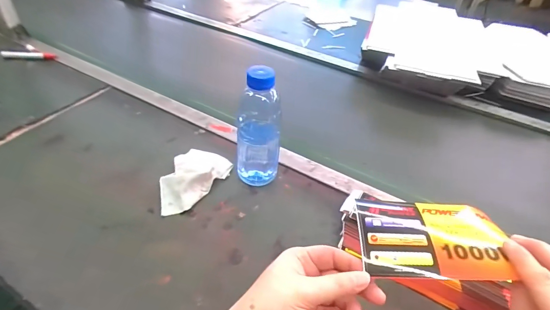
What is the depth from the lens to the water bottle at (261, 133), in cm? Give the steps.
Edge pixels: (258, 65), (258, 186)
Real size parallel to the image plane ≈ 19.8 cm
Size in the image = 186 - 65 = 121 px
Focal length ≈ 320 px
Distance from the camera = focal length * real size / size in the image = 320 * 19.8 / 121 = 52.4 cm
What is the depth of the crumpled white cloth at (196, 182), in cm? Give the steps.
Edge pixels: (161, 215), (226, 159)
Real size parallel to the image plane ≈ 15.4 cm
Size in the image = sqrt((226 - 161)^2 + (215 - 159)^2) = 86 px
Distance from the camera = focal length * real size / size in the image = 320 * 15.4 / 86 = 57.3 cm
